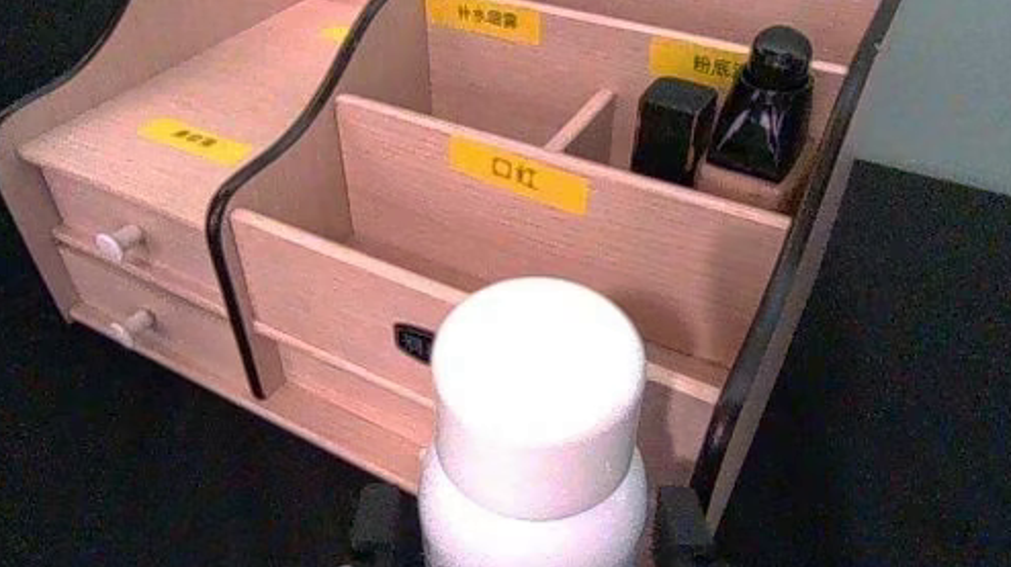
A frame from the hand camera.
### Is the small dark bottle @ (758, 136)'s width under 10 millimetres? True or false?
False

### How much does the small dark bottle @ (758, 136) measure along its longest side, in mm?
42 millimetres

